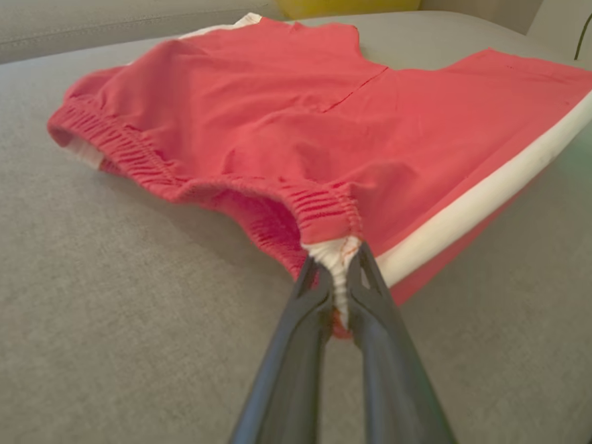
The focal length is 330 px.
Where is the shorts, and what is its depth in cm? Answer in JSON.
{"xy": [325, 117], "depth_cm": 21.0}
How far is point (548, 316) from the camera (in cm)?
18.9
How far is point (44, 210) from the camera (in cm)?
16.2
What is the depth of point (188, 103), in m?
0.206
